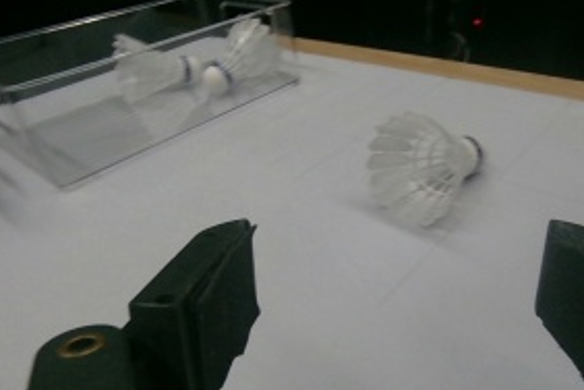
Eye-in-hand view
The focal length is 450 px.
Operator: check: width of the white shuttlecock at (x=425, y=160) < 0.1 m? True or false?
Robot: True
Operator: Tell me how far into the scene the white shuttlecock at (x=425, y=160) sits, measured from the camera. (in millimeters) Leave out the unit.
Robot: 261
